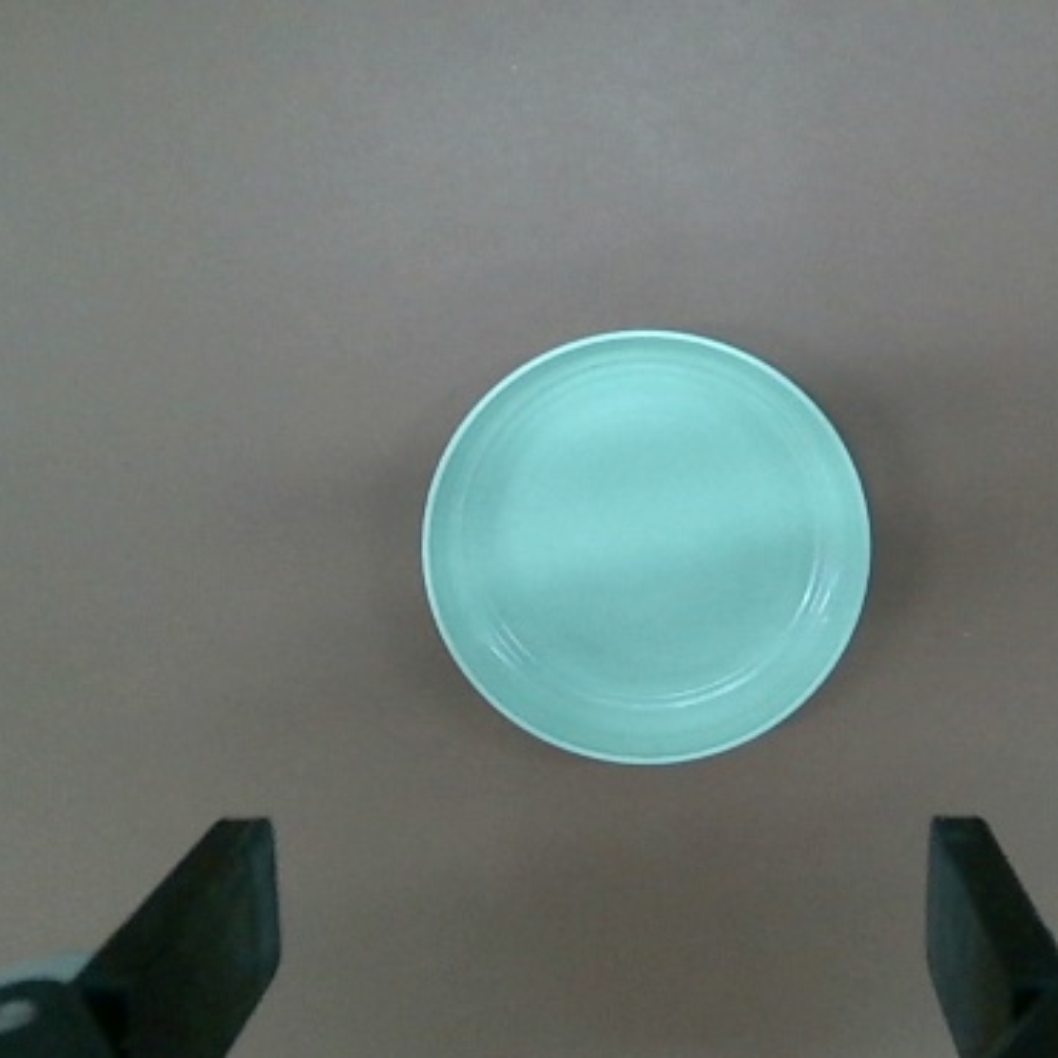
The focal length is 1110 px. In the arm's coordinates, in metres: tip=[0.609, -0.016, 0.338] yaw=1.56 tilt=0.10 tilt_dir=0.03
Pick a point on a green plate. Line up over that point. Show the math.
Green plate: at (645, 554)
Where the gripper would land: (650, 420)
Error right in the image ≈ -0.003 m
Error up in the image ≈ -0.063 m
Image right, in the arm's axes = (cos(yaw), sin(yaw)) = (cos(1.56), sin(1.56)) = (0.011, 1.000)
Image up, in the arm's axes = (-sin(yaw), cos(yaw)) = (-1.000, 0.011)
Move = error right × image right + error up × image up = -0.003 × (0.011, 1.000) + (-0.063) × (-1.000, 0.011) = (0.063, -0.004) m
New position = tip + move = (0.609, -0.016) + (0.063, -0.004) = (0.672, -0.020) m
Length of the move = √(0.063² + (-0.004)²) = 0.063 m
Lined up already (within 0.02 m)? 0.063 ≥ 0.02, so no
